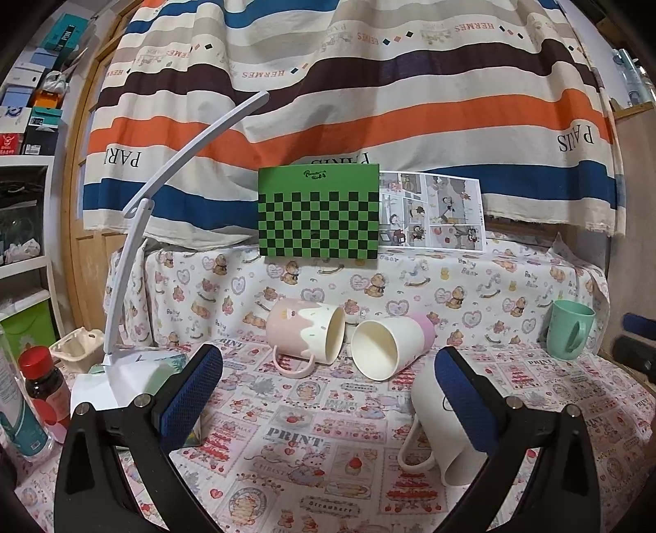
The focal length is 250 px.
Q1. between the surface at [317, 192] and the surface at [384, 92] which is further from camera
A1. The surface at [384, 92].

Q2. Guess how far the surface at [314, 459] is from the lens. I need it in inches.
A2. 6.8 inches.

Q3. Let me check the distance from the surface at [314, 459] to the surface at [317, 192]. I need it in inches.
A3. 12.4 inches.

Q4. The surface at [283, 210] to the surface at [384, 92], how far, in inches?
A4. 13.4 inches.

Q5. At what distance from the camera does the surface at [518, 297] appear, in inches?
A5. 13.3 inches.

